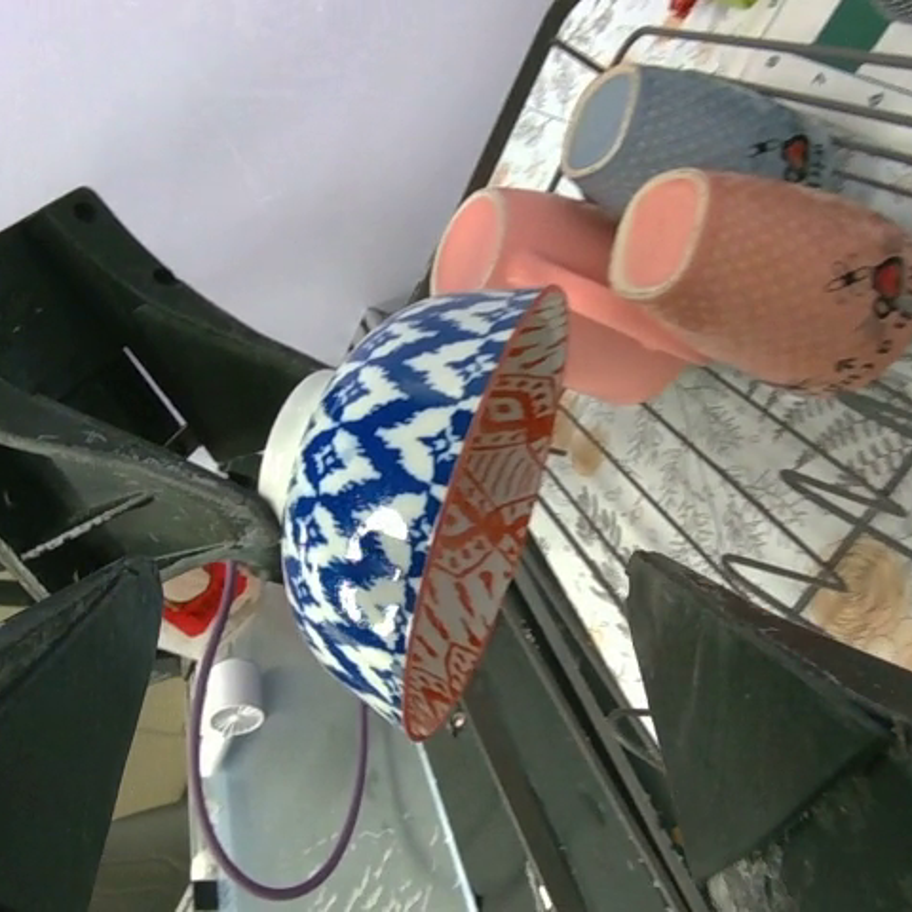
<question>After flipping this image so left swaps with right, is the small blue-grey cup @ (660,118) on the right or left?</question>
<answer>Left.</answer>
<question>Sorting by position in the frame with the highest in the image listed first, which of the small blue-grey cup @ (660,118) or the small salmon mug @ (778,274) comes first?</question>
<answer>The small blue-grey cup.</answer>
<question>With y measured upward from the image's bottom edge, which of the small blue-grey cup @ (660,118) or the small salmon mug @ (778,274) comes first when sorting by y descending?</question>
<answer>The small blue-grey cup.</answer>
